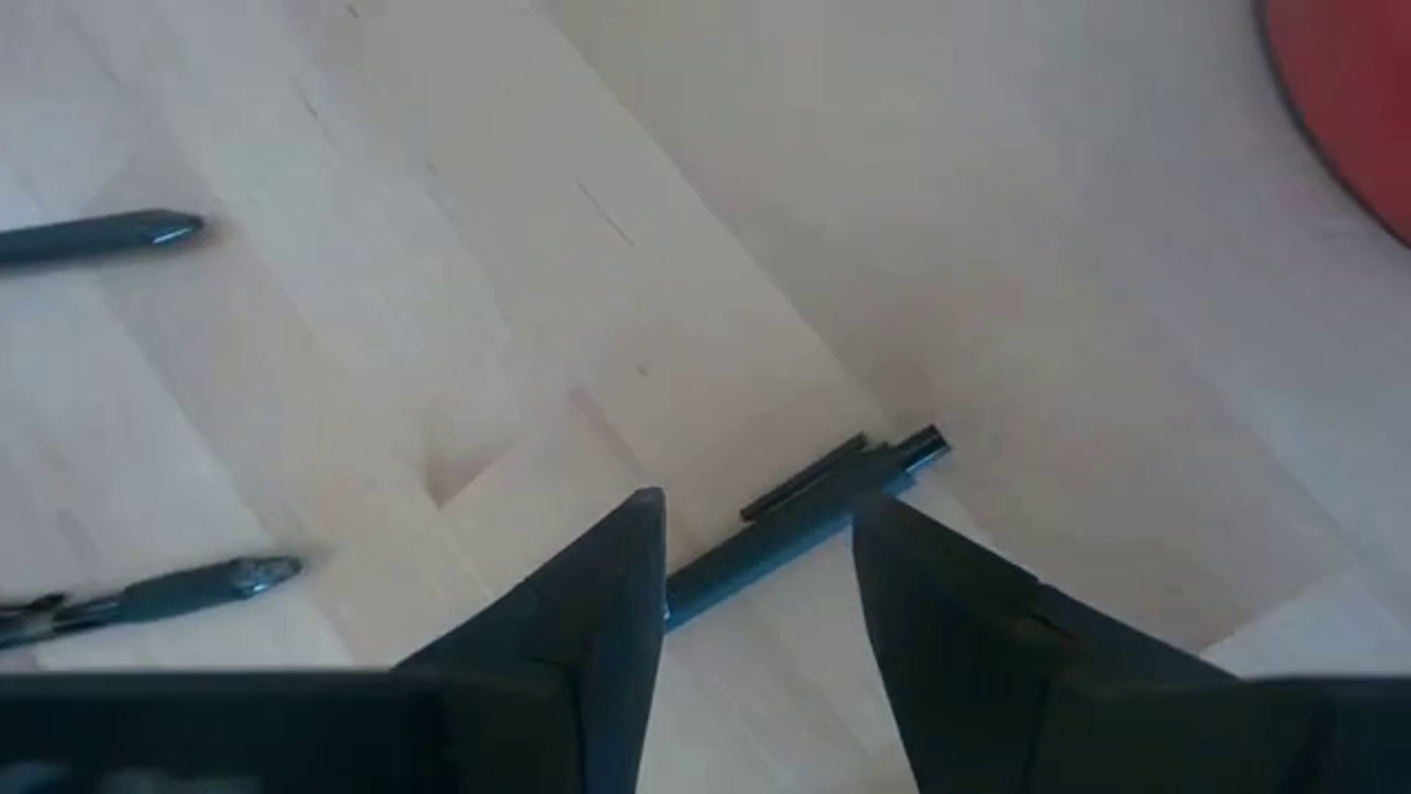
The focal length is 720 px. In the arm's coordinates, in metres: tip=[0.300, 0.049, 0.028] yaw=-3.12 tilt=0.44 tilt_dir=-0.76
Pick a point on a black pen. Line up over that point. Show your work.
Black pen: at (805, 519)
Where the gripper would land: (816, 478)
Gap right in the image ≈ -0.001 m
Gap up in the image ≈ -0.009 m
Image right, in the arm's axes = (cos(yaw), sin(yaw)) = (cos(-3.12), sin(-3.12)) = (-1.000, -0.022)
Image up, in the arm's axes = (-sin(yaw), cos(yaw)) = (0.022, -1.000)
Move = gap right · image right + gap up · image up = -0.001 · (-1.000, -0.022) + (-0.009) · (0.022, -1.000) = (0.001, 0.009) m
New position = tip + move = (0.300, 0.049) + (0.001, 0.009) = (0.301, 0.058) m
Length of the move = √(0.001² + 0.009²) = 0.009 m
Lined up already (within 0.02 m)? 0.009 < 0.02, so yes
